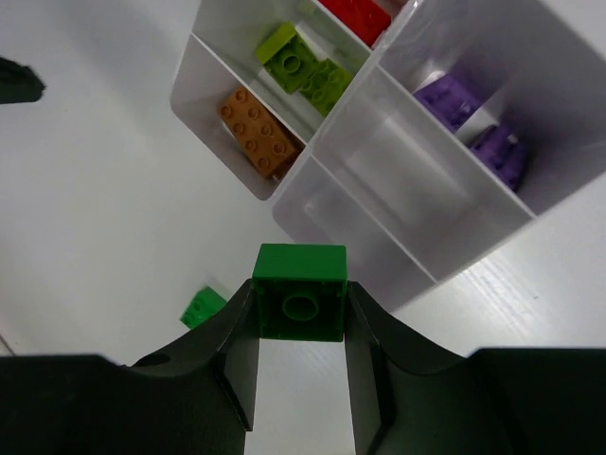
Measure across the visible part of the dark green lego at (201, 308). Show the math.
Physical size: about 3.6 cm
Opposite edges: (185, 325), (216, 294)
Size in the image = sqrt((216 - 185)^2 + (325 - 294)^2) = 44 px
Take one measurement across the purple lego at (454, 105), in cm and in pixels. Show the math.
Physical size: about 3.3 cm
Opposite edges: (431, 83), (468, 118)
Size in the image = sqrt((468 - 431)^2 + (118 - 83)^2) = 51 px
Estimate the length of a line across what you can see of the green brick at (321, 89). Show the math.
Physical size: about 3.0 cm
Opposite edges: (311, 104), (339, 67)
Size in the image = sqrt((339 - 311)^2 + (104 - 67)^2) = 46 px
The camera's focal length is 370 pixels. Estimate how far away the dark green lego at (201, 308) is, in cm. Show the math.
Depth = focal length * physical size / size in the image = 370 * 3.6 / 44 = 30.3 cm
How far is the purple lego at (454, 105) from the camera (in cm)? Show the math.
Depth = focal length * physical size / size in the image = 370 * 3.3 / 51 = 23.9 cm
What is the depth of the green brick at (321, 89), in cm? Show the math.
Depth = focal length * physical size / size in the image = 370 * 3.0 / 46 = 24.1 cm
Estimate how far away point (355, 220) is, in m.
0.280
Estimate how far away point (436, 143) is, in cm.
18.9
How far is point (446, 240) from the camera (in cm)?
24.2
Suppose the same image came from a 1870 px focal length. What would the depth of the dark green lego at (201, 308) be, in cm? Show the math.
Depth = focal length * physical size / size in the image = 1870 * 3.6 / 44 = 153.0 cm
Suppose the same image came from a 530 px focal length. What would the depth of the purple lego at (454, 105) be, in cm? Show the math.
Depth = focal length * physical size / size in the image = 530 * 3.3 / 51 = 34.3 cm
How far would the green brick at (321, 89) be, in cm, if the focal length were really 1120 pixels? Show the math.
Depth = focal length * physical size / size in the image = 1120 * 3.0 / 46 = 73.0 cm
